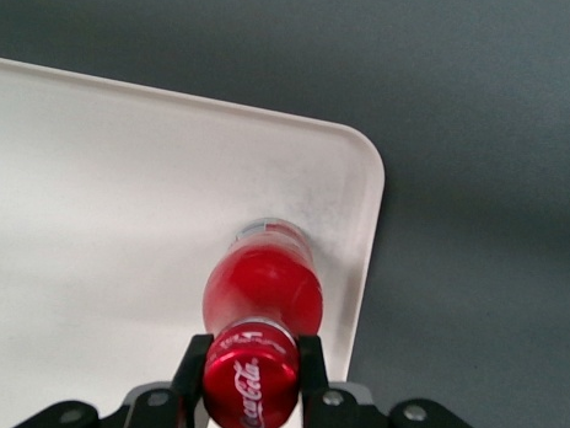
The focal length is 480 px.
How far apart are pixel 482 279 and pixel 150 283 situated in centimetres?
22.0

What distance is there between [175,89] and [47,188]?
0.107 metres

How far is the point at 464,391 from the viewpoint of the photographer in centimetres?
31.8

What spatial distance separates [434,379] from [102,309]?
0.735 feet

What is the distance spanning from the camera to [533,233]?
0.320m

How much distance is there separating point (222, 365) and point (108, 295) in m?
0.215

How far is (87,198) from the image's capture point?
311 mm

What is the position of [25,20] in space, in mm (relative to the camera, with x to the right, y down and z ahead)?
(-175, -131, 311)

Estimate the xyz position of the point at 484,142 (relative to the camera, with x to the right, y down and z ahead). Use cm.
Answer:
(13.5, -4.9, 31.9)

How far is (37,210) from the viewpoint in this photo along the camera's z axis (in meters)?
0.310

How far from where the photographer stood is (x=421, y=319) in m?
0.317

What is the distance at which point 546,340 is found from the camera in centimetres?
31.9

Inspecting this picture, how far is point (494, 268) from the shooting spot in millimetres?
319

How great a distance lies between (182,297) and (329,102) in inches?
6.37

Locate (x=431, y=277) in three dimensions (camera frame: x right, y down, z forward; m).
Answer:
(0.098, 0.042, 0.318)

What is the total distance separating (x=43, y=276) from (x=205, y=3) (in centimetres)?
21.2

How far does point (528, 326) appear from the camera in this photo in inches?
12.56

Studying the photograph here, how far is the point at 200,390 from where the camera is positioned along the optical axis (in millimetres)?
129
